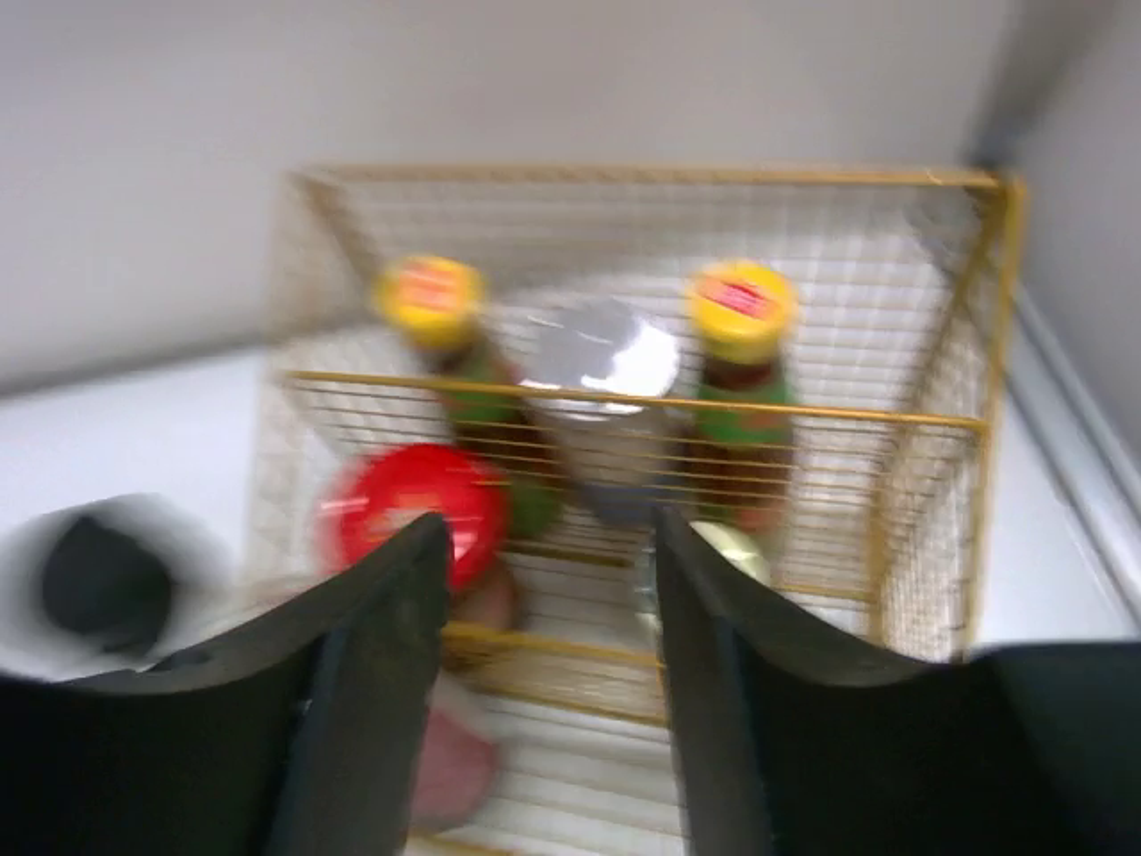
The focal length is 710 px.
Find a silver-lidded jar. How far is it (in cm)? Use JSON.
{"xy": [599, 346], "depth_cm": 26.3}
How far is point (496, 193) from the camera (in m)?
0.51
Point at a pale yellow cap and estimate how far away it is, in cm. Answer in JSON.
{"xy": [742, 304], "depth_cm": 21.5}
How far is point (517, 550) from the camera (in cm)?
42.7
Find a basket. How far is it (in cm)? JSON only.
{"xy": [901, 259], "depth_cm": 50.3}
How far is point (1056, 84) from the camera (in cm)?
48.0
